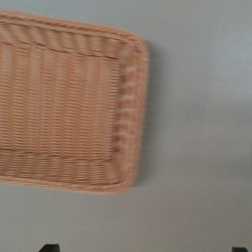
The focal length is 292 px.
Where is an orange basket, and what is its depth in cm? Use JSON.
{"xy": [136, 112], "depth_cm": 42.8}
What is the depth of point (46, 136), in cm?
48.8
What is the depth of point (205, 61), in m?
0.477
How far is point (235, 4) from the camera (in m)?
0.459
